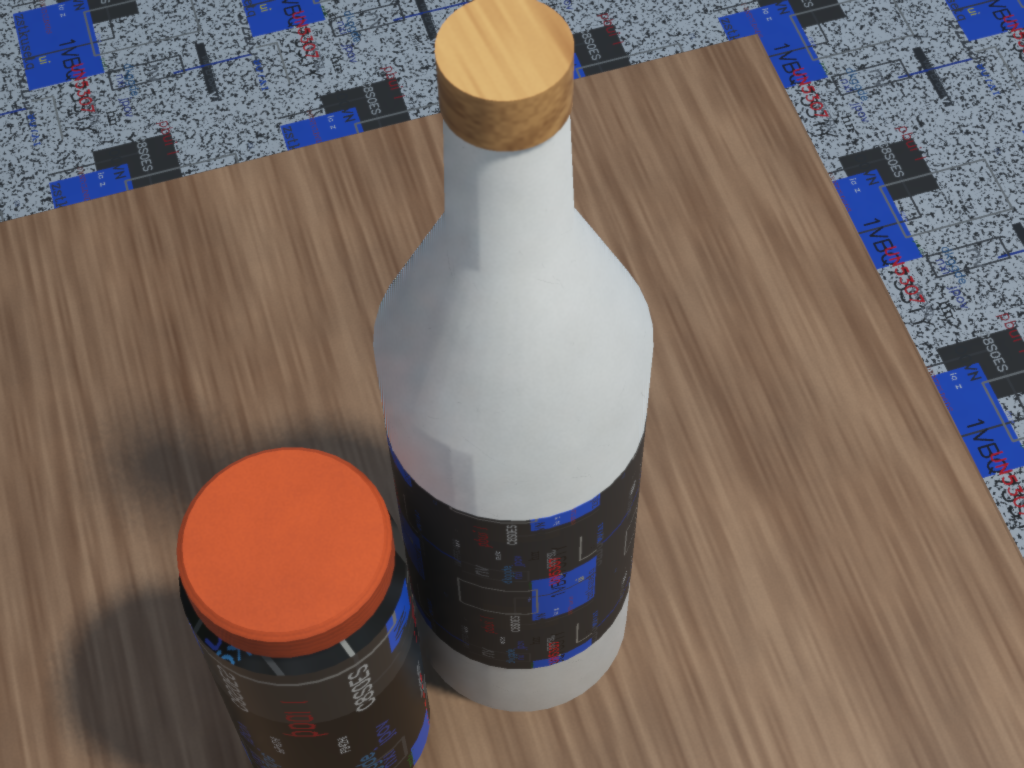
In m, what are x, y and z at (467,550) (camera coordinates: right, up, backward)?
(-0.013, -0.048, -0.508)

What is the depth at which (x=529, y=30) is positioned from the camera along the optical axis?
37.8 cm

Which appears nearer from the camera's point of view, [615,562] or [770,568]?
[615,562]

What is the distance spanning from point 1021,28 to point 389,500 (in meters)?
1.305

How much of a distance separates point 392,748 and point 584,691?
0.272ft

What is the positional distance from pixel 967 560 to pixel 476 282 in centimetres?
29.2

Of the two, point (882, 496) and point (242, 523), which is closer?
point (242, 523)

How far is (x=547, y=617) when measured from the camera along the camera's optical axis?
21.47 inches

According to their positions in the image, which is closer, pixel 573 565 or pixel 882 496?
pixel 573 565

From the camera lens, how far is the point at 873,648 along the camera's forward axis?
624mm

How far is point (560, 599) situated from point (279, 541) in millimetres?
97

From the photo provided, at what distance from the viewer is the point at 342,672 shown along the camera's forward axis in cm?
49.4

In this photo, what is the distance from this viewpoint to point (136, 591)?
0.640m

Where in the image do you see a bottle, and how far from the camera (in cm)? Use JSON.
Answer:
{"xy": [514, 382], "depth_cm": 44.0}

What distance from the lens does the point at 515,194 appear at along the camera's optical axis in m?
0.396

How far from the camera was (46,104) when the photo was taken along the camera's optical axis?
1.736m

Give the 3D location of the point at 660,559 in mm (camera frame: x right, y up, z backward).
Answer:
(55, -65, -643)

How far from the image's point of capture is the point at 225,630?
0.474 metres
